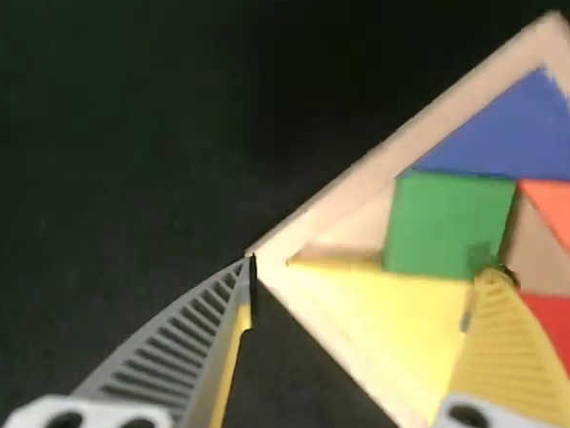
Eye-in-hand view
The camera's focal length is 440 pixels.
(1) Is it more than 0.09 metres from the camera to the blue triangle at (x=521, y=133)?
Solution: Yes
